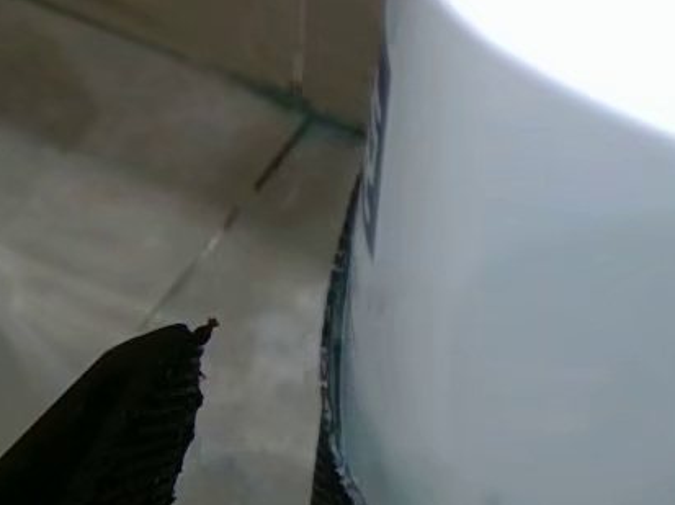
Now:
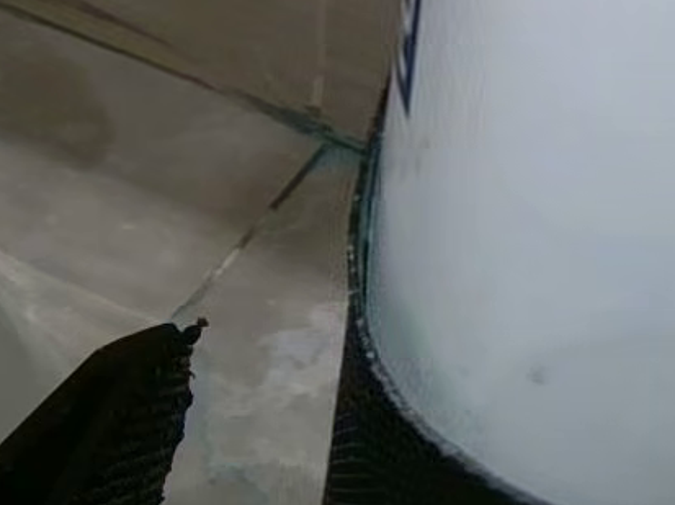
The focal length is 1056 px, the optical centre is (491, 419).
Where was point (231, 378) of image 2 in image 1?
[219, 364]
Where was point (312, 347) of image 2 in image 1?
[297, 332]
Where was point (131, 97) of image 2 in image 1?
[112, 73]
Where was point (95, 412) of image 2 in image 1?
on the gripper
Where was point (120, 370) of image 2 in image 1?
on the gripper
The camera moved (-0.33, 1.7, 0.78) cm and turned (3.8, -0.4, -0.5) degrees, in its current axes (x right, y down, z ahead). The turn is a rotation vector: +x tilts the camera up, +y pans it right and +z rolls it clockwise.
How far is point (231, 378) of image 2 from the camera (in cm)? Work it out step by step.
Match in image 1: (219, 364)
Lens distortion: small
Corrected for the turn = (219, 364) rotated by (-3.8, 0.4, 0.5) degrees = (227, 432)
Parallax in y = 432 - 378 = 54 px
Pixels from centre = 432 - 419 = 13 px
Depth = (focal length * move down - pixels from centre * move ahead) / parallax = (1056 * 1.7 - 13 * 0.78) / 54 = (1795.2 - 10.14) / 54 = 1785.06 / 54 = 33.1 cm
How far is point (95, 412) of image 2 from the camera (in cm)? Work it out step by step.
Match in image 1: it moves with the camera, so can't triangulate
Depth by eye ~ 9.9 cm
